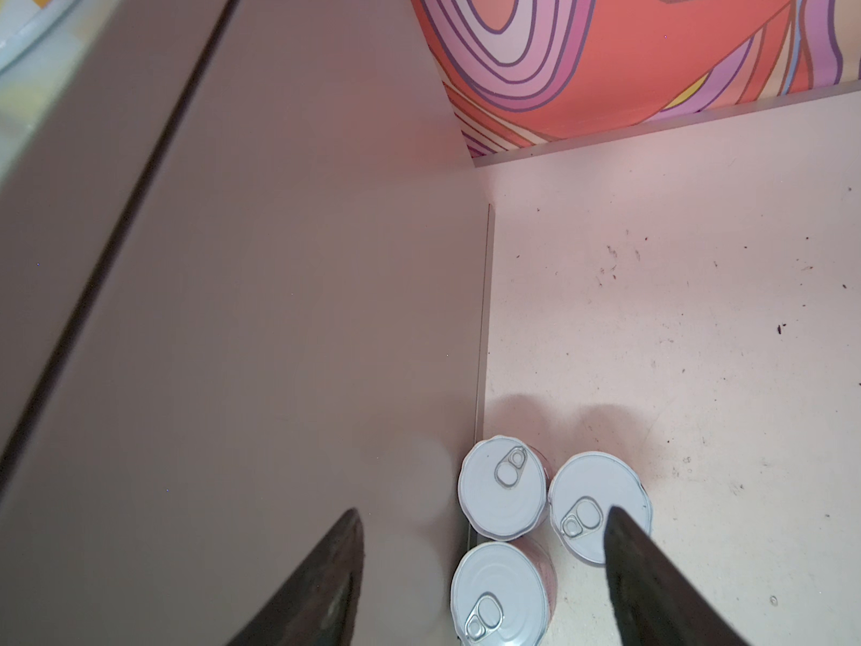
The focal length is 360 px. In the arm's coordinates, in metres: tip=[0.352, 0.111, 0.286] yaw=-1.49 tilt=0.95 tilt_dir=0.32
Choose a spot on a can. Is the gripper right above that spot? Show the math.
Can: pixel (596, 483)
Spot straight below the gripper: (558, 513)
Offset right in the picture: about 0.031 m
Offset up in the picture: about 0.020 m
Picture right, in the arm's axes = (cos(yaw), sin(yaw)) = (cos(-1.49), sin(-1.49)) = (0.081, -0.997)
Picture up, in the arm's axes = (-sin(yaw), cos(yaw)) = (0.997, 0.081)
Move = offset right * picture right + offset up * picture up = 0.031 * (0.081, -0.997) + 0.020 * (0.997, 0.081) = (0.022, -0.029) m
New position = tip + move = (0.352, 0.111) + (0.022, -0.029) = (0.374, 0.082) m
Distance to move = sqrt(0.022^2 + (-0.029)^2) = 0.036 m
Lined up (within 0.02 m)? 0.036 >= 0.02, so no
